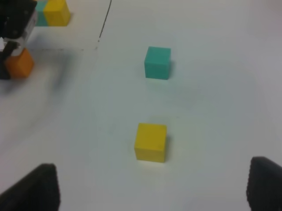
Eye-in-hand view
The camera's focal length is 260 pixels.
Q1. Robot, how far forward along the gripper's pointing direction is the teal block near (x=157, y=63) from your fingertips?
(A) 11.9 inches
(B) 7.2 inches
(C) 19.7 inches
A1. (A) 11.9 inches

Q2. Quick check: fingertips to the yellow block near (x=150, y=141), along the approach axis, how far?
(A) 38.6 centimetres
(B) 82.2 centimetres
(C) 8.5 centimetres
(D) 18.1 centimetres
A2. (D) 18.1 centimetres

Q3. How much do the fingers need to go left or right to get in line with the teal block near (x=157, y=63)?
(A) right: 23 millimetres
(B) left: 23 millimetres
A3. (A) right: 23 millimetres

